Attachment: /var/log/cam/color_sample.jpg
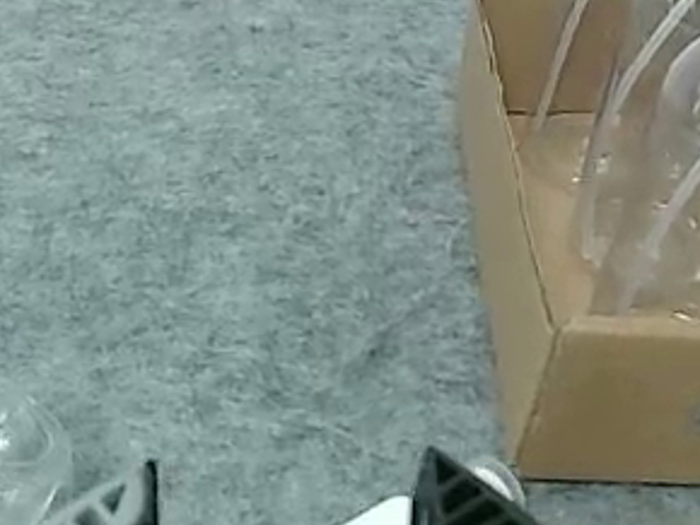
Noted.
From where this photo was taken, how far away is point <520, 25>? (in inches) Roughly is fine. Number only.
14

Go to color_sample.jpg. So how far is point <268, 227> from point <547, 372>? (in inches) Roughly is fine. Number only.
5

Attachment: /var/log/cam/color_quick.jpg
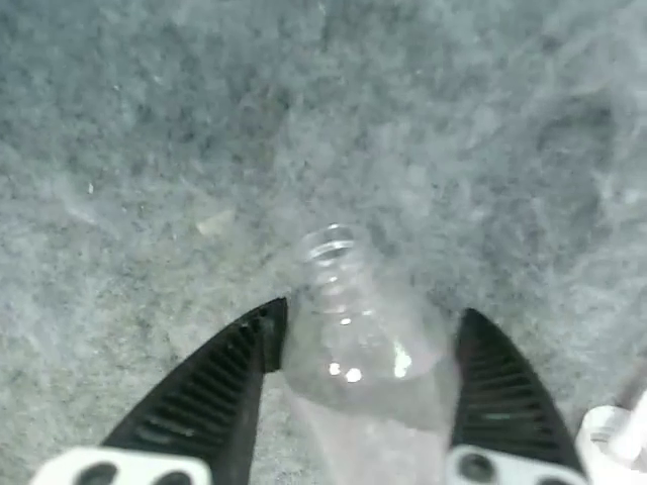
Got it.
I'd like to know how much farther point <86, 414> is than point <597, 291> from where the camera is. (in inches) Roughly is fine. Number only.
1

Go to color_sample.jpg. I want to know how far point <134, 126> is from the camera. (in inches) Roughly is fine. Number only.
15

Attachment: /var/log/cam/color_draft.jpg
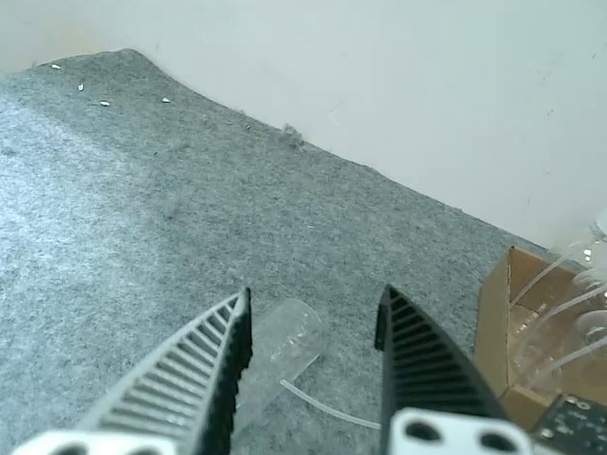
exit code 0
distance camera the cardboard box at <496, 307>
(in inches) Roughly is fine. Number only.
13

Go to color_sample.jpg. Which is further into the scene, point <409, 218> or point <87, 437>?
point <409, 218>

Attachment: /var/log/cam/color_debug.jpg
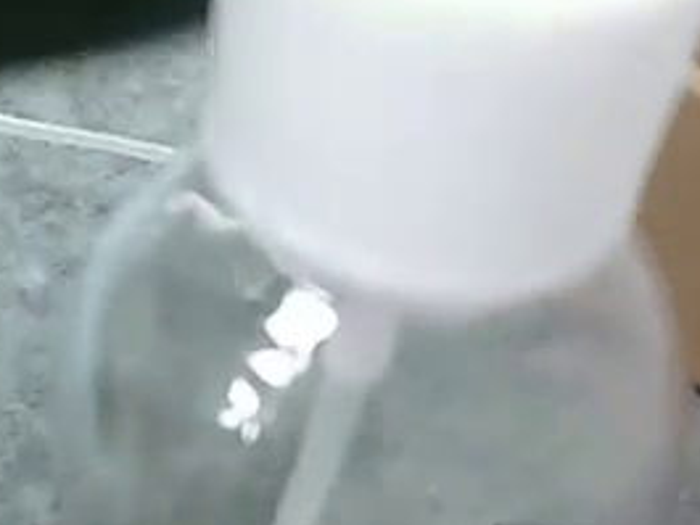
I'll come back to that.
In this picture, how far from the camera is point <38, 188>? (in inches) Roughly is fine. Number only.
9

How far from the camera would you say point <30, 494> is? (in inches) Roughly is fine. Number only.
7

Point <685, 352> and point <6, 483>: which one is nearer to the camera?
point <6, 483>

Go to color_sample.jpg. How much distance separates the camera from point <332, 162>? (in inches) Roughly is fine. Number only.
14

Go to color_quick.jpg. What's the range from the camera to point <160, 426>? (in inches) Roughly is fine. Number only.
3

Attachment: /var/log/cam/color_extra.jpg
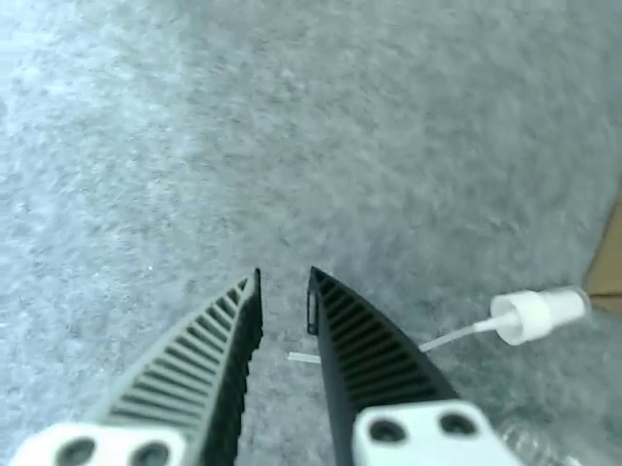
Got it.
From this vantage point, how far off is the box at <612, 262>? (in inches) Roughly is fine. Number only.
9

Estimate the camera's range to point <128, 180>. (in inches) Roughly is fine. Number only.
9

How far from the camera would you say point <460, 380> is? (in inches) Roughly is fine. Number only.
9

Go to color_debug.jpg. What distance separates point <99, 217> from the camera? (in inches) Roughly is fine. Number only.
9

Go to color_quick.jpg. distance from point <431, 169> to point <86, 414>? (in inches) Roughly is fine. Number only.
5

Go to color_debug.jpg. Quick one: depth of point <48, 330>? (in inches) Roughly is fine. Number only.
8

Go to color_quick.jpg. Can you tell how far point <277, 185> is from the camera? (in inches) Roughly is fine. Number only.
5

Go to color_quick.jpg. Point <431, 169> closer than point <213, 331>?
Yes

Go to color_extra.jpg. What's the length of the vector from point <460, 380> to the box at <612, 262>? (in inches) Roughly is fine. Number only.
4

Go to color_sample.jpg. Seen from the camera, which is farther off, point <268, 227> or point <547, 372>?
point <268, 227>

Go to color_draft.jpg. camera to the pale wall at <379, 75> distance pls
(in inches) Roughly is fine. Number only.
18

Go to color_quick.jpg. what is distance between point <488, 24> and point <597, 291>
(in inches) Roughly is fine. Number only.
3

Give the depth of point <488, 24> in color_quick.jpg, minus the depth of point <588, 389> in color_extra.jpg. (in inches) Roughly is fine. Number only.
-5

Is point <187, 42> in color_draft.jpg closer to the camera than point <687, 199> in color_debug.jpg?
No

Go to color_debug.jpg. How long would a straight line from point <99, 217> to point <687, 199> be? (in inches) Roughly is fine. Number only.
4

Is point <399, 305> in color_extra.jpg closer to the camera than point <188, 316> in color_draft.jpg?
Yes

